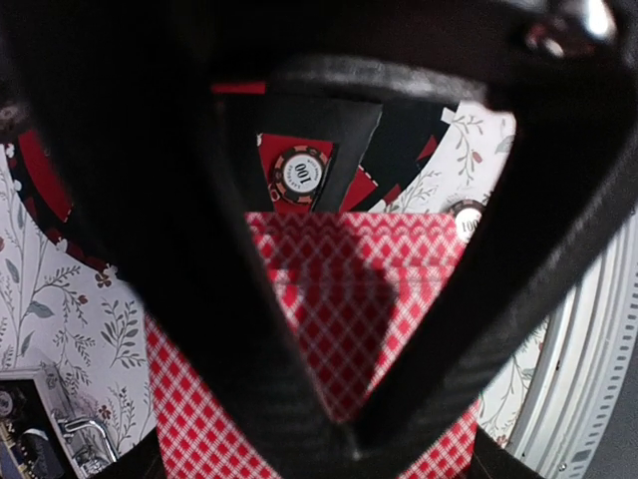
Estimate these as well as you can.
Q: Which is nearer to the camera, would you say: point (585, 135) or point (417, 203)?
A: Point (585, 135) is closer.
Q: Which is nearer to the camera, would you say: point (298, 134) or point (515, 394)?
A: Point (298, 134) is closer.
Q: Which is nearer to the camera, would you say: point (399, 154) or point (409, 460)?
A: Point (409, 460) is closer.
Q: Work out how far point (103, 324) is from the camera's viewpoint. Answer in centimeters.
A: Depth: 24.3 centimetres.
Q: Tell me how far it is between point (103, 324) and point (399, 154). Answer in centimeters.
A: Around 27.7 centimetres, point to point.
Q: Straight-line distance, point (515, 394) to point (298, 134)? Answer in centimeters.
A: Straight line: 28.0 centimetres.
